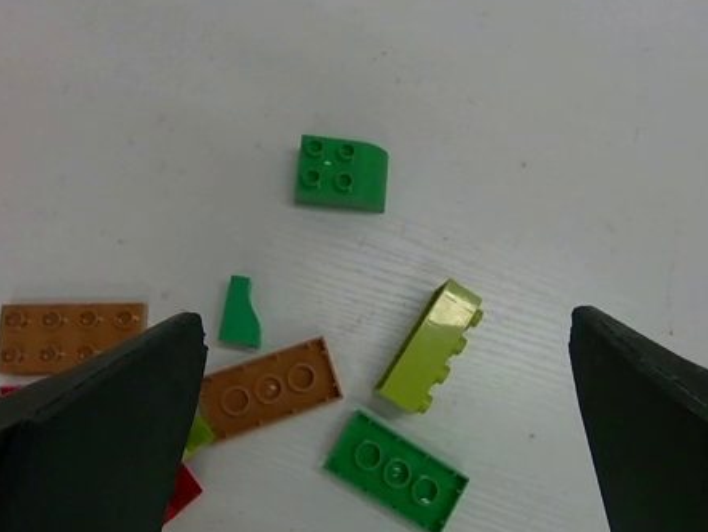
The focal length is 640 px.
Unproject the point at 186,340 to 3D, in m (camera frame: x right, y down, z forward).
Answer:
(-0.036, 0.016, 0.142)

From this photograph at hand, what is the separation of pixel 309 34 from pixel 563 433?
0.257 metres

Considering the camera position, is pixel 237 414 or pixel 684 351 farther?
pixel 684 351

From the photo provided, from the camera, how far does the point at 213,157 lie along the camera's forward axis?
337 mm

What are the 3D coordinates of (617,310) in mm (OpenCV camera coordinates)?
(145, 24, 338)

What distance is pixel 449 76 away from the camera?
357 mm

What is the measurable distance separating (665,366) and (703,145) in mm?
322

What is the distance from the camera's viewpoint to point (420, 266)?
334mm

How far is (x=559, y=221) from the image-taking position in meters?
0.346

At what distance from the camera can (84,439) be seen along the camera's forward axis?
99 millimetres

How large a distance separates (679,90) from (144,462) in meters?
0.374

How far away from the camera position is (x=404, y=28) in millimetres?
361

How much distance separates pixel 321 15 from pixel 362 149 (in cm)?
9.3

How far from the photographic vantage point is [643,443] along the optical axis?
0.329ft

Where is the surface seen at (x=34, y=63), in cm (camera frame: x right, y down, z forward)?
(-16.6, -10.6, 33.8)

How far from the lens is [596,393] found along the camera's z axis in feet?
0.409

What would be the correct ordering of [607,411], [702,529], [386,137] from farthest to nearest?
[386,137] > [607,411] > [702,529]

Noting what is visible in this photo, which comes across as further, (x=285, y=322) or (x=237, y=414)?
(x=285, y=322)

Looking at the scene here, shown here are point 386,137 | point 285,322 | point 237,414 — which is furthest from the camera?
point 386,137

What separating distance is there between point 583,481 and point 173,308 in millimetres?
224

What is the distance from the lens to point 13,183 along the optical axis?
0.325m

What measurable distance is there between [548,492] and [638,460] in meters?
0.235

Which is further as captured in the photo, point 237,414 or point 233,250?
point 233,250
